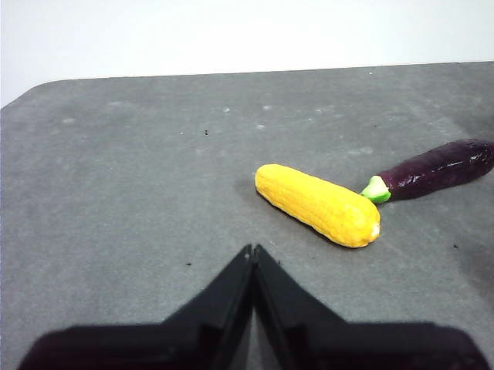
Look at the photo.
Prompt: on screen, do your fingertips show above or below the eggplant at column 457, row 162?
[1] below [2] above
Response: [1]

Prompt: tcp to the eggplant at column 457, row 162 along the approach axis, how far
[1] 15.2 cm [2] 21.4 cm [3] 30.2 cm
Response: [2]

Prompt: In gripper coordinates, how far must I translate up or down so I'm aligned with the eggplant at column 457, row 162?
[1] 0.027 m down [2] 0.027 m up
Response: [1]

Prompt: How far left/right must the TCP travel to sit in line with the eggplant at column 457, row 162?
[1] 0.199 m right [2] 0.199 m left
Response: [1]

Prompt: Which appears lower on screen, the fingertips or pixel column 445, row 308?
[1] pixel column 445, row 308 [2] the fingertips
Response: [1]

